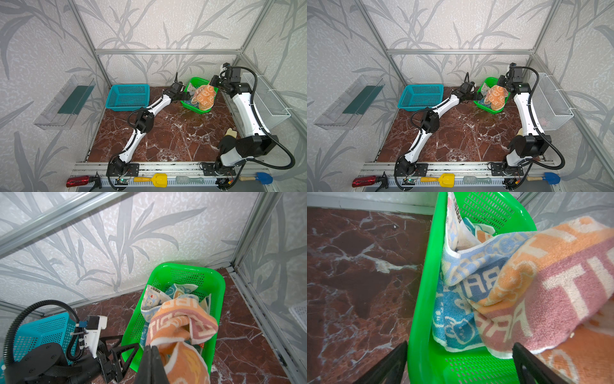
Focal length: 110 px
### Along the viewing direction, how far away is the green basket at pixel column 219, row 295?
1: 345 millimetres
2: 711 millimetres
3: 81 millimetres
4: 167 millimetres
1

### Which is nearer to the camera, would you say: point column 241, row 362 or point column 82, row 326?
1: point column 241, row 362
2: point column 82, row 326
2

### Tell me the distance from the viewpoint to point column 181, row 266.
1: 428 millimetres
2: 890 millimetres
1

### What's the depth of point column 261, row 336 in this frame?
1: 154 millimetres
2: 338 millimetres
2

